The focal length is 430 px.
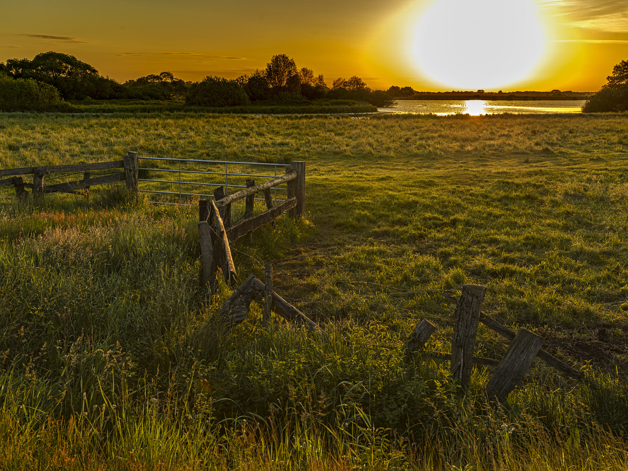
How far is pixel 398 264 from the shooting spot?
7.89m

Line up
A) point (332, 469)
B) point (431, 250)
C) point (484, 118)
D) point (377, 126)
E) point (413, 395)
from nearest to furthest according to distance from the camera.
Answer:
point (332, 469)
point (413, 395)
point (431, 250)
point (377, 126)
point (484, 118)

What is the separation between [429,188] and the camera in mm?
14784

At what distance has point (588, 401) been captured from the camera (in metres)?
3.41

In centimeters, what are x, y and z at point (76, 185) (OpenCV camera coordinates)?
(-618, -131, 1148)

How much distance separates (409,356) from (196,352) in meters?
1.84

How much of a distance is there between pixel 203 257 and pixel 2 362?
93.8 inches

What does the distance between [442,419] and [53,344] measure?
3247mm

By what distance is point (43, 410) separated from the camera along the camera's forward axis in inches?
116

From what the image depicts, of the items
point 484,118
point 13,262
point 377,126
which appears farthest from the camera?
point 484,118

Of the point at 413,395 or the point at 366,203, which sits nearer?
the point at 413,395

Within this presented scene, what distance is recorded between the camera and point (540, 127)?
38.8 meters

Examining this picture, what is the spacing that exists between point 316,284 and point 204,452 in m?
4.47

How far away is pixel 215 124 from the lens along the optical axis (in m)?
41.3

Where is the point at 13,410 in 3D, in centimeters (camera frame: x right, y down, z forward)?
(-185, 108, 272)

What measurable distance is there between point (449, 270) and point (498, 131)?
109 ft

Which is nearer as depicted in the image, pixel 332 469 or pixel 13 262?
pixel 332 469

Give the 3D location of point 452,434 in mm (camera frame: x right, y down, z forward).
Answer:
(982, 1405, 3028)

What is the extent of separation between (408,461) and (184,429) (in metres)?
1.47

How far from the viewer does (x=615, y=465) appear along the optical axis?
7.65 ft

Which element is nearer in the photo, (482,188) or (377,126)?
(482,188)

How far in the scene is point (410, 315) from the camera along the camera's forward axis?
19.0 ft

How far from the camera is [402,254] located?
28.0 feet
